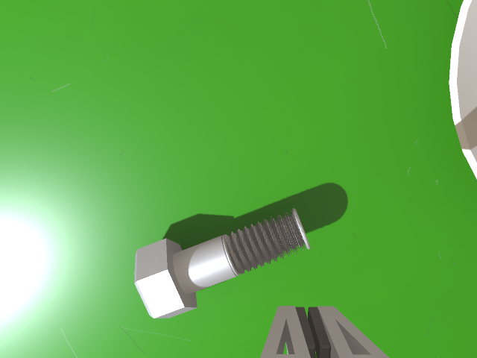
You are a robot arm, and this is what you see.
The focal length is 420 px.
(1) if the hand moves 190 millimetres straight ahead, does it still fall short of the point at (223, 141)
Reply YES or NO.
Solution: NO
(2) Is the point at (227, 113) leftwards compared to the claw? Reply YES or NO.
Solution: YES
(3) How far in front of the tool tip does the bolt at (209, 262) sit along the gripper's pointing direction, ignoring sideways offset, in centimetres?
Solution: 7.0 centimetres.
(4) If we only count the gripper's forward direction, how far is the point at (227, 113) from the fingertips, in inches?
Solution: Approximately 3.8 inches.
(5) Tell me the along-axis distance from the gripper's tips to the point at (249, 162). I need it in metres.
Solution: I'd say 0.095 metres.
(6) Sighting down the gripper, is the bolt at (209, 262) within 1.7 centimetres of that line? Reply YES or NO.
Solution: NO
